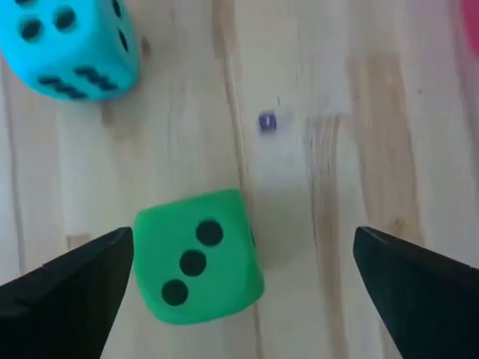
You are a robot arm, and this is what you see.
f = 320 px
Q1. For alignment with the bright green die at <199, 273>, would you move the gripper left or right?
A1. left

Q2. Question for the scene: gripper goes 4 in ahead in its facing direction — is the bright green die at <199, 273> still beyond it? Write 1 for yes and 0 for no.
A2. 0

